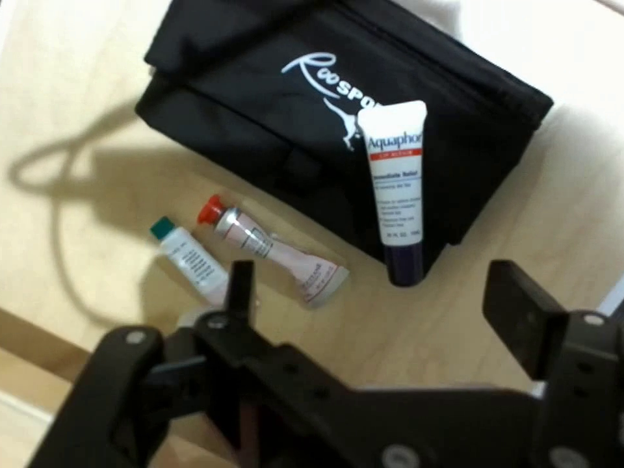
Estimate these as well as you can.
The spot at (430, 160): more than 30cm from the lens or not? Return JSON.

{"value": false}

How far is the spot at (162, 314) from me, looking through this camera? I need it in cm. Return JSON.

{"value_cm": 26.9}

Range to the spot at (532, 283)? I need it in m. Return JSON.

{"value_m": 0.144}

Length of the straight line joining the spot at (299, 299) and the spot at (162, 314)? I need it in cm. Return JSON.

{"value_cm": 8.0}

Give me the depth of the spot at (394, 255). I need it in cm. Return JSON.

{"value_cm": 22.1}

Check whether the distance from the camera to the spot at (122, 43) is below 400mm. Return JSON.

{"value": true}

